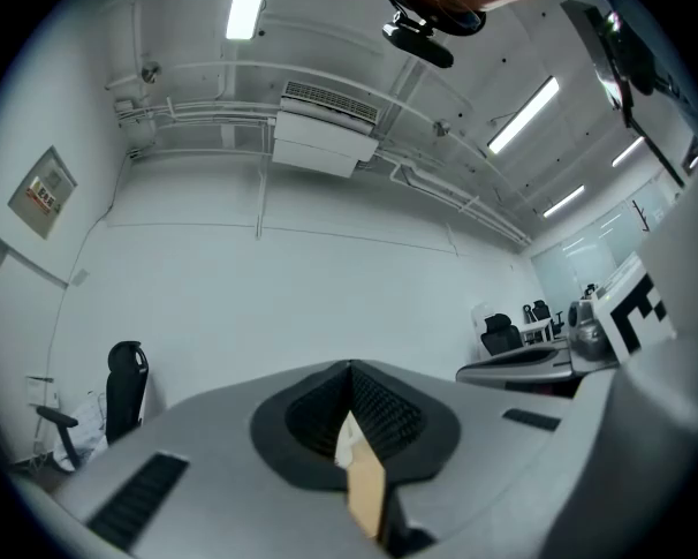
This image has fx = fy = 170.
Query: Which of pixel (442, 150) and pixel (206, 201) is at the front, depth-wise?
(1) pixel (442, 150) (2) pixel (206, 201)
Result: (2)
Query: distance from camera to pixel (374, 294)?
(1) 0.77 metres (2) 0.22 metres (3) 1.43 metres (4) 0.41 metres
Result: (3)
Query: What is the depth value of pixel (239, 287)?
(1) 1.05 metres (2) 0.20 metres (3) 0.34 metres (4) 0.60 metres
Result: (1)
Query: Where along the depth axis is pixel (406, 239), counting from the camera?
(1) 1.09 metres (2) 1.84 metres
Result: (2)
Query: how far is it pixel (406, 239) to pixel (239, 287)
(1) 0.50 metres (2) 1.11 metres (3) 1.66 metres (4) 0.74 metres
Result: (3)
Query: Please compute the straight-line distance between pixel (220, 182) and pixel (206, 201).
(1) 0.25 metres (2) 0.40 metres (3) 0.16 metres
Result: (1)
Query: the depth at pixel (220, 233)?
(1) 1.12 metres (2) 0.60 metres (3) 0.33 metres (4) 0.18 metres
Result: (1)
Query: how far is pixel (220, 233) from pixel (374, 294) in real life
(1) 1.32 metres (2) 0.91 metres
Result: (1)
